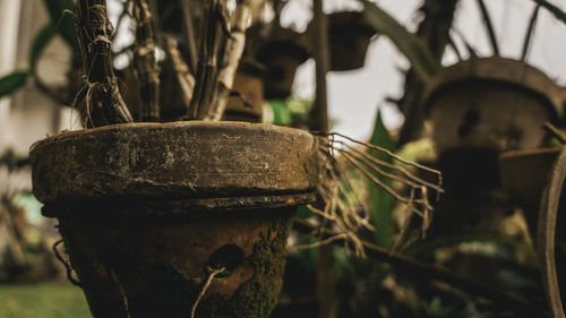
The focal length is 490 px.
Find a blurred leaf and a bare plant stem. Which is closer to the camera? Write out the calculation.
Blurred leaf: at (376, 191), depth ≈ 48.2 cm
Bare plant stem: at (230, 62), depth ≈ 30.5 cm
Compare the depths: 30.5 < 48.2
Closer: bare plant stem
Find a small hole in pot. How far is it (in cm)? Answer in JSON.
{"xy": [226, 258], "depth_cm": 26.1}
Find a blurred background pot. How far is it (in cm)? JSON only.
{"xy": [281, 60], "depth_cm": 65.7}
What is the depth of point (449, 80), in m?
0.48
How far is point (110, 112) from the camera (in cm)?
25.9
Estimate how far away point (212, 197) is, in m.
0.23
